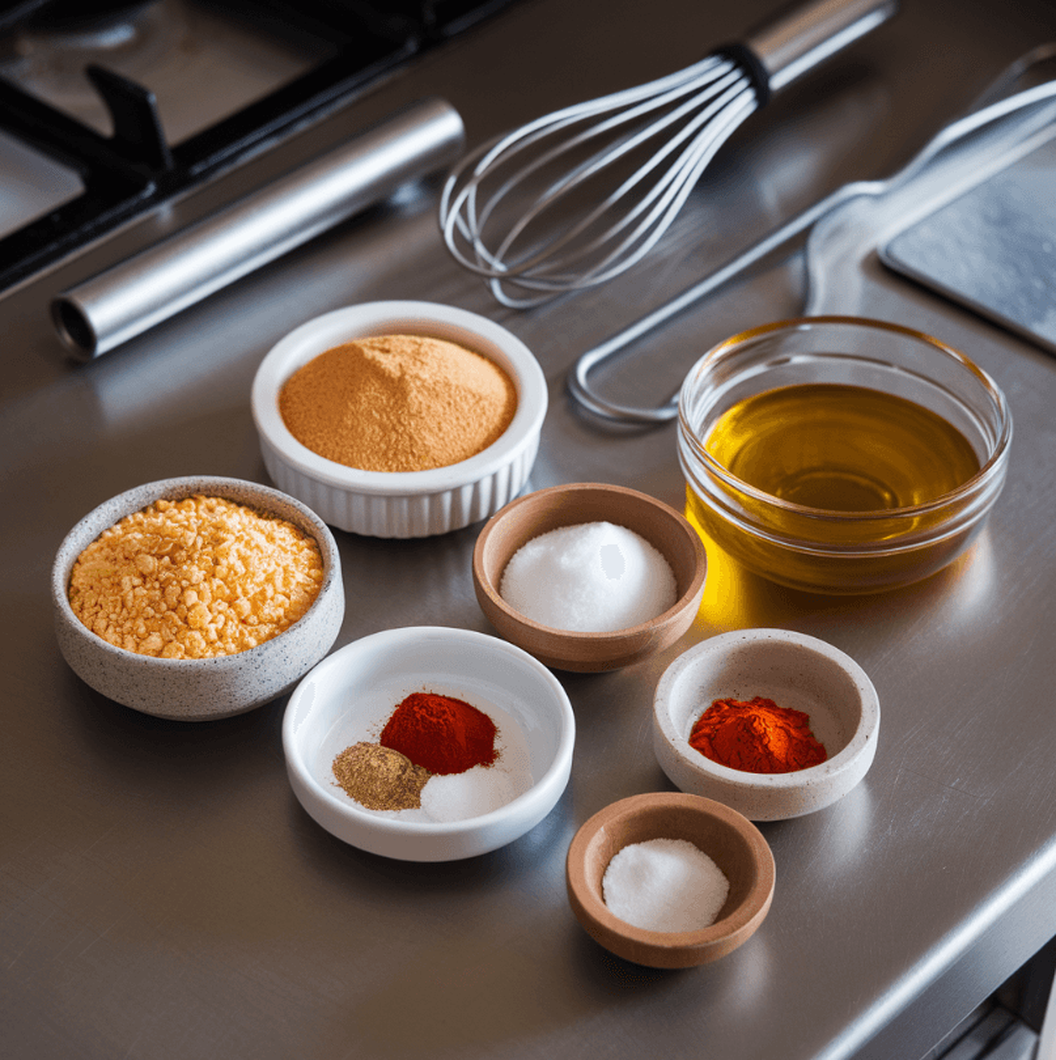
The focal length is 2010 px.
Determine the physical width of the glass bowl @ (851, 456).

about 11.3 cm

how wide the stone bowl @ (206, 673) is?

about 8.7 cm

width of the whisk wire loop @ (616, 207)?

about 6.7 cm

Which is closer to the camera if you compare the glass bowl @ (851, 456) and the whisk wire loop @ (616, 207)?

the glass bowl

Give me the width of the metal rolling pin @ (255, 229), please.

about 2.5 cm

